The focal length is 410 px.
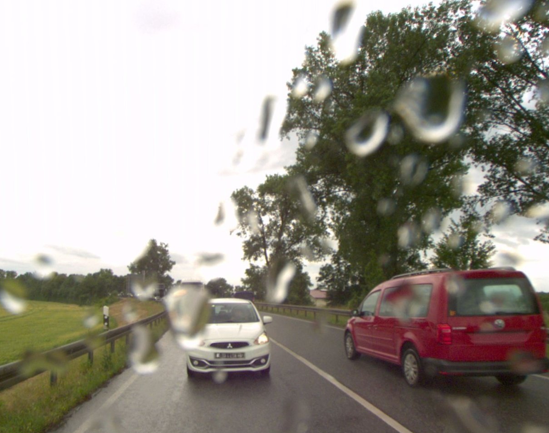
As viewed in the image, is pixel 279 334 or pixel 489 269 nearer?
pixel 279 334

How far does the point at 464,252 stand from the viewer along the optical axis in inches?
987

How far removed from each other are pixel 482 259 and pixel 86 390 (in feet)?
74.5

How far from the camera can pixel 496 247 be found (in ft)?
81.4

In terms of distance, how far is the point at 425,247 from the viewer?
70.5 m

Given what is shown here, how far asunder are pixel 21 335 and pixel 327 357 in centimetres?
2637

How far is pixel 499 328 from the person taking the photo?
4545mm

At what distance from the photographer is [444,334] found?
18.5 ft

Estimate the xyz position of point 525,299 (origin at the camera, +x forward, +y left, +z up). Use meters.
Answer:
(4.57, -2.60, -0.90)

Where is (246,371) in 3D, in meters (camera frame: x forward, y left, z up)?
(6.98, 0.50, -2.74)

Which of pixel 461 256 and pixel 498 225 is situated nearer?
pixel 461 256

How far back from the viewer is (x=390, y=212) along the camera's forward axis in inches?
1635

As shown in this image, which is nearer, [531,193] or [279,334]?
[279,334]

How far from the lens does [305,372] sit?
855 cm

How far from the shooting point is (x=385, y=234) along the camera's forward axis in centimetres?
4021

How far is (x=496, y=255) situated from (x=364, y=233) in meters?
17.6

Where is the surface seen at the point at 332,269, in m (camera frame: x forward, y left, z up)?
(72.90, -9.79, -9.34)

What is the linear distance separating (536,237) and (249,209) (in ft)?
140

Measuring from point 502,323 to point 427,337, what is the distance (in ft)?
5.06

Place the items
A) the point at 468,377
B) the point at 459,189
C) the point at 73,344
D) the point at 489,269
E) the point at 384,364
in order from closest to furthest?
the point at 468,377, the point at 384,364, the point at 73,344, the point at 489,269, the point at 459,189

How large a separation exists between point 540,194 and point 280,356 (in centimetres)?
3583

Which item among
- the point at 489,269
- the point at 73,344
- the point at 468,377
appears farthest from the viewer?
the point at 489,269

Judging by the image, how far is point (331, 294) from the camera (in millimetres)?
73566
